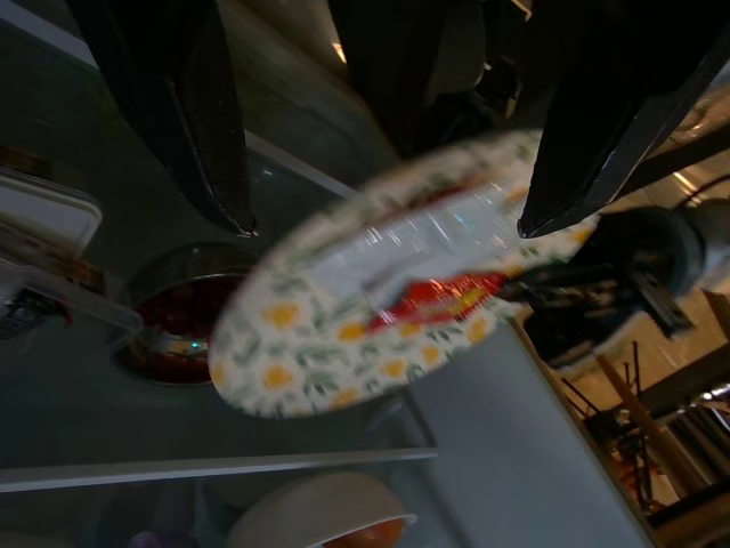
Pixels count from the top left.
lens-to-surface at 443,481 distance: 46.3 centimeters
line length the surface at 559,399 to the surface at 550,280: 18.6 centimeters
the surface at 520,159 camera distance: 17.0 centimeters
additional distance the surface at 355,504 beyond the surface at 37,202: 4.5 centimeters
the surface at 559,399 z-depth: 40.1 centimeters
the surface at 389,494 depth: 35.3 centimeters
